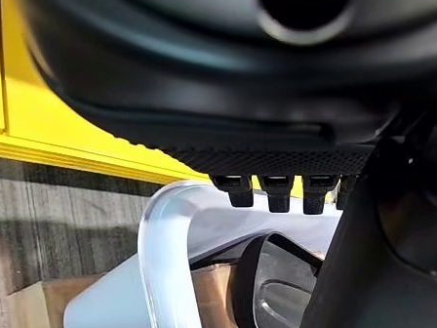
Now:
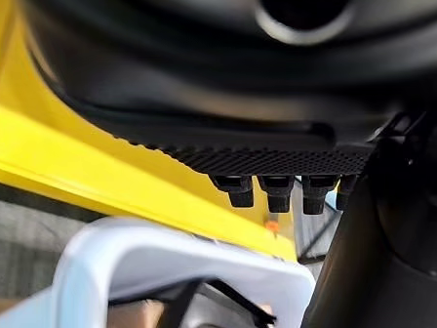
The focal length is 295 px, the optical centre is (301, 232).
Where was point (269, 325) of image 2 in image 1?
hidden
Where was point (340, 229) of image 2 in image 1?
on the gripper
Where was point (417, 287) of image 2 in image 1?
on the gripper
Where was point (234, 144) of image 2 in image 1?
on the gripper
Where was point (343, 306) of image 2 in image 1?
on the gripper
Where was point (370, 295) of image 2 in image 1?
on the gripper
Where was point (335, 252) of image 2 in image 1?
on the gripper
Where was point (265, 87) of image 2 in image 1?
on the gripper
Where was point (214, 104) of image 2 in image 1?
on the gripper
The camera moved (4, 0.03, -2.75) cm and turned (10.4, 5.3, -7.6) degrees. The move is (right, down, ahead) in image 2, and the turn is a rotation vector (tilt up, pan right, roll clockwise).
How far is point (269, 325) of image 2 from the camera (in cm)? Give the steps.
Same point in image 1: hidden, so can't triangulate
Estimated depth ≈ 45.5 cm
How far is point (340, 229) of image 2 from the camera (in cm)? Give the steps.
Same point in image 1: it moves with the camera, so can't triangulate
Estimated depth ≈ 6.8 cm
